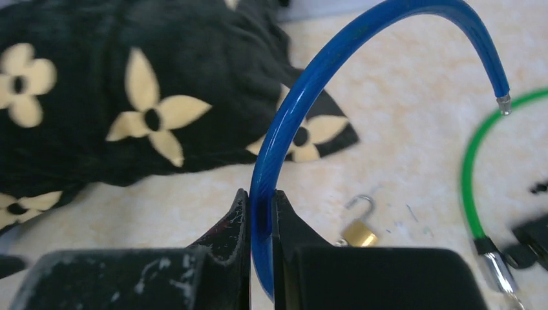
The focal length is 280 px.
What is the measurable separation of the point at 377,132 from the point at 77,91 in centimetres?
42.9

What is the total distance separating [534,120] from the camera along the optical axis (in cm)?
36.8

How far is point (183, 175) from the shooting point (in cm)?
49.5

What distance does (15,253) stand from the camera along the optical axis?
0.542 metres

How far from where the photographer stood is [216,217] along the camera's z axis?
17.59 inches

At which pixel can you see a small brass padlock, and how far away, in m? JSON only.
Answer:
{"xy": [358, 231], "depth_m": 0.368}

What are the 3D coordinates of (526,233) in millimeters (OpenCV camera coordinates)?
(279, 84, 305)

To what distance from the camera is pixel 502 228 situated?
33.2 cm

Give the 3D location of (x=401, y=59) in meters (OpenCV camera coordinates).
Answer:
(0.211, -0.161, 0.460)

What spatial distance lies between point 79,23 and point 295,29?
0.364m

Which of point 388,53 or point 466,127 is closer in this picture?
point 466,127

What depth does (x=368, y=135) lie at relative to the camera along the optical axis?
0.426 m

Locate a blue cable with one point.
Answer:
(291, 110)

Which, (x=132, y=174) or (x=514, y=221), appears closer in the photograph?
(x=514, y=221)

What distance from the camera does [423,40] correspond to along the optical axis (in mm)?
462

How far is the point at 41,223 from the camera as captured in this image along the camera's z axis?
55.2 cm

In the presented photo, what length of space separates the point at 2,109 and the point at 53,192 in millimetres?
164

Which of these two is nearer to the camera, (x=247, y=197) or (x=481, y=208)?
(x=247, y=197)

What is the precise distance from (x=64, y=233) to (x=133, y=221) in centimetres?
15.6
